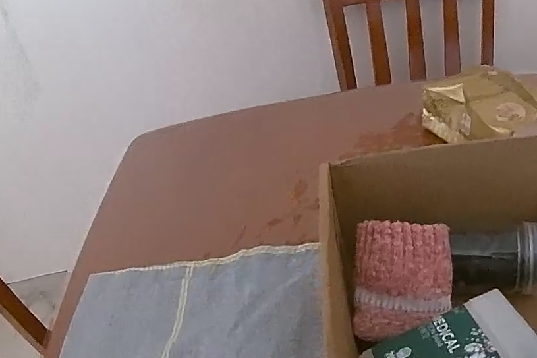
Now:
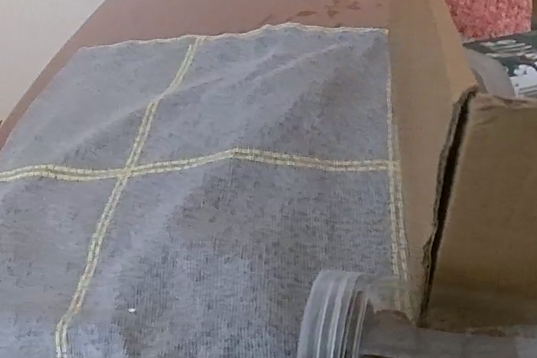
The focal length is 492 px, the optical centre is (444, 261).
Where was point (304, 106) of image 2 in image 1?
[281, 353]
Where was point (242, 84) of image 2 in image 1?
[230, 329]
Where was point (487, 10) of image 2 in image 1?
[406, 268]
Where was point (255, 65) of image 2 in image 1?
[237, 305]
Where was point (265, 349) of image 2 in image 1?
out of view
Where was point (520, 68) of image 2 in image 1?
out of view
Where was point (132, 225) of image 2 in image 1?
out of view
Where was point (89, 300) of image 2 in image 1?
out of view
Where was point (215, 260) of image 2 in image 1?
out of view
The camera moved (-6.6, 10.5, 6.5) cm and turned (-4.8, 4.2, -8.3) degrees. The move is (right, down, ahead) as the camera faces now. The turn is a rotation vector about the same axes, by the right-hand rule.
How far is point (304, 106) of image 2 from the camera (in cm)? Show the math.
Match in image 1: (281, 353)
Lens distortion: too large to triangulate
Estimated depth ≈ 25.8 cm
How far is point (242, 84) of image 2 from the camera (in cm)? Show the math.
Match in image 1: (230, 329)
Lens distortion: too large to triangulate
Estimated depth ≈ 26.7 cm
